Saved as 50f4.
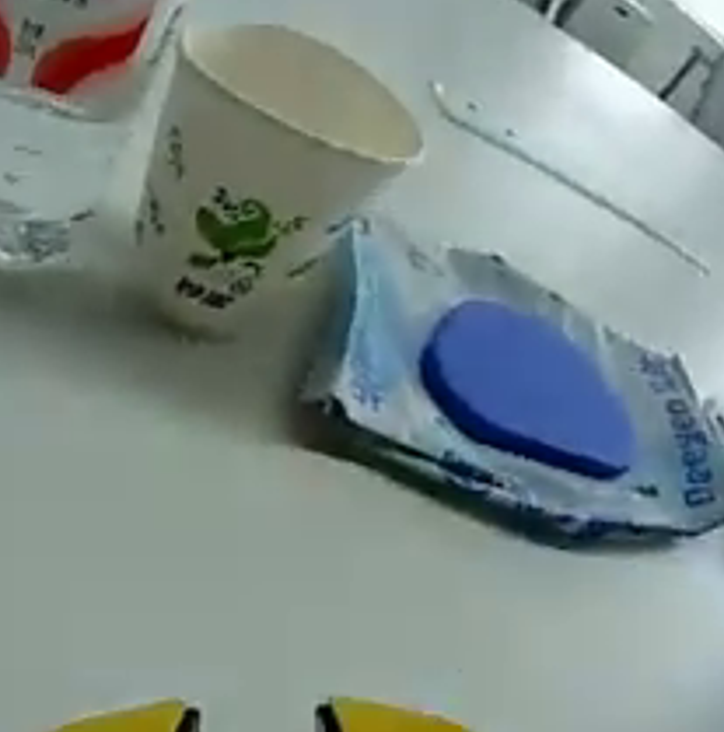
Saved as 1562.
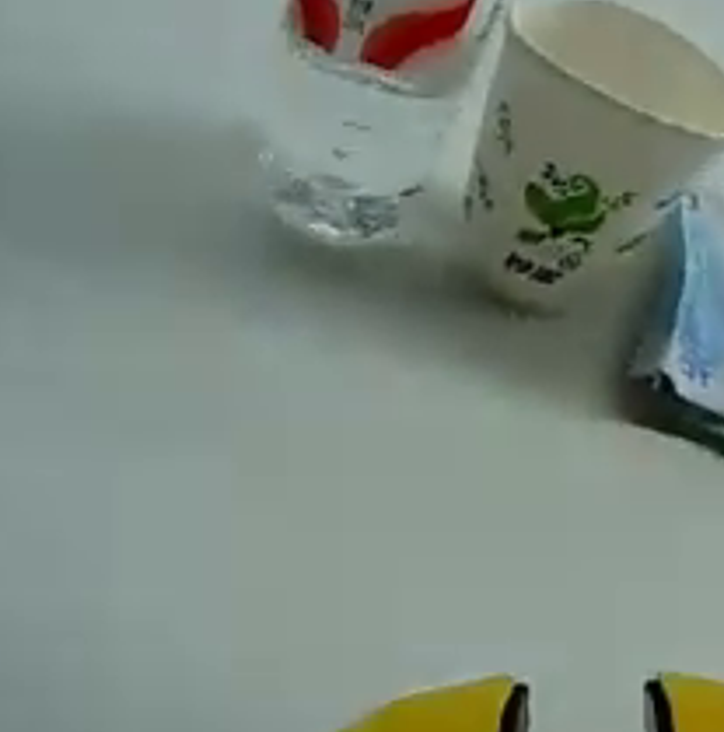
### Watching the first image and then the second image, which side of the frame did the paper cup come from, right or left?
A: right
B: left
B

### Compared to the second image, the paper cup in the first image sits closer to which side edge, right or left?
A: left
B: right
A

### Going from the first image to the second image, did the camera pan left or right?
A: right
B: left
B

